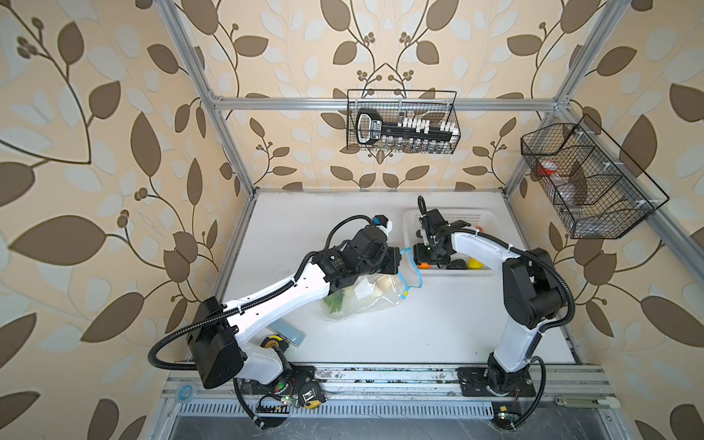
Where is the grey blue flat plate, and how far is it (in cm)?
(290, 333), 79.7 cm
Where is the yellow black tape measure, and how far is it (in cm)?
(272, 341), 79.7 cm
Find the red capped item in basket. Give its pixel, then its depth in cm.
(549, 168), 82.0 cm
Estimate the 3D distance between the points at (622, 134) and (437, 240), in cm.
57.0
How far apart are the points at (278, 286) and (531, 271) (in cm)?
50.2
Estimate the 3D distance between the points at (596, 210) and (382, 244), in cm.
64.1
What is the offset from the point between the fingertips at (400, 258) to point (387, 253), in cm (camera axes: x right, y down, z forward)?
-4.4, -2.4, -9.2
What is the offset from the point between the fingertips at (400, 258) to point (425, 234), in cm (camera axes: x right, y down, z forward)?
8.2, -6.4, 4.9
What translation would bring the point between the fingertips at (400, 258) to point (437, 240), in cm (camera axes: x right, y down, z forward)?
9.1, -5.3, -4.8
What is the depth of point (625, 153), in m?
0.680
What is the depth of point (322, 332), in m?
0.842
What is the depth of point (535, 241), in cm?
110.7
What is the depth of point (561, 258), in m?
0.948
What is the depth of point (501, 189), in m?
1.263
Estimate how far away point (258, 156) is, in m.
1.127
